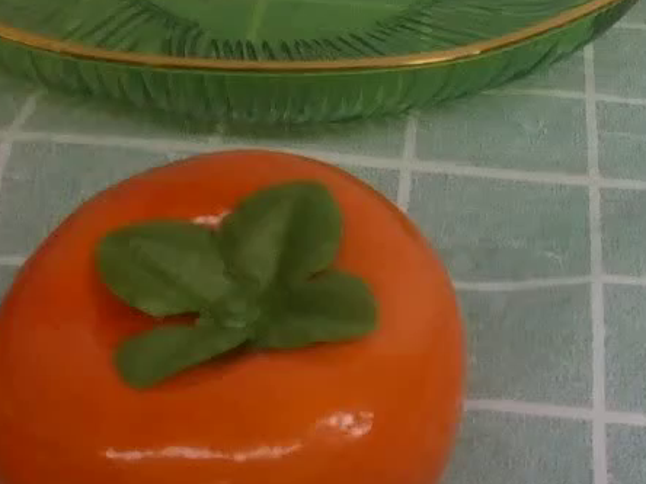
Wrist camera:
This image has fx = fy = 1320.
Between point <557, 481> and the persimmon at <221, 403>, what's the distance? (Unit: cm) Don't use digits.
Eight centimetres
Which of these two is further from the camera: point <588, 247>, the persimmon at <221, 403>?
Point <588, 247>
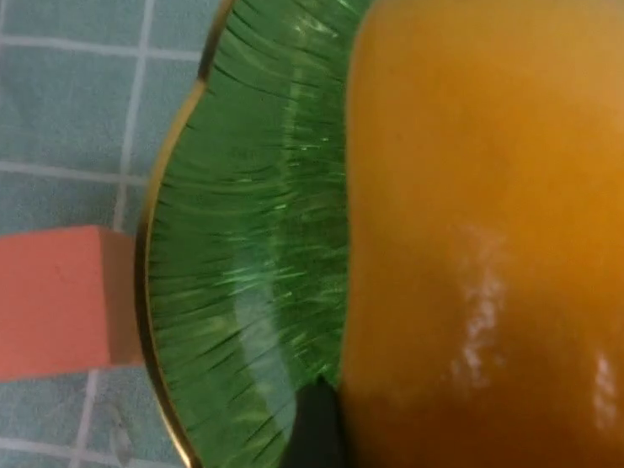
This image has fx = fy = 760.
Between the plate at <247, 219> and point <281, 124>, what's the distance? (Unit: cm) Don't use digits.
Three centimetres
Which of these two is further from the camera: point <281, 124>, point <170, 412>?
Point <281, 124>
